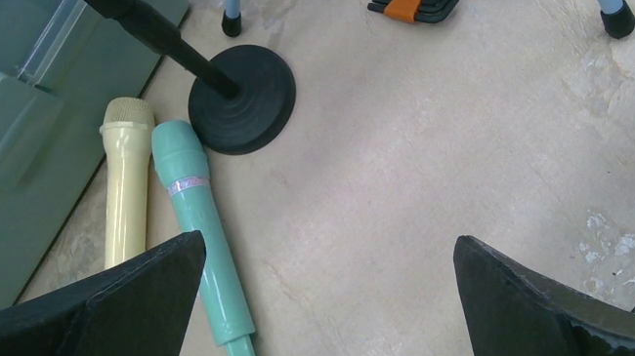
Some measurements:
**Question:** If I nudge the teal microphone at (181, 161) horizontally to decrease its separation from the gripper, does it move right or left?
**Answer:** right

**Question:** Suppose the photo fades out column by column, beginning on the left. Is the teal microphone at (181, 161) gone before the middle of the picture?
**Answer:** yes

